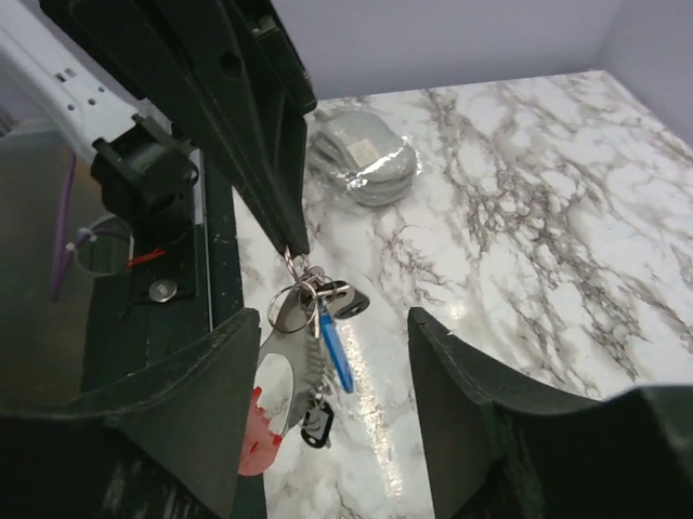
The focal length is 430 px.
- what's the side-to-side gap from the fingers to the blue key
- Left: 0.3 cm.
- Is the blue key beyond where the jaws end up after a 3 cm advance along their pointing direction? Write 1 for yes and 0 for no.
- 0
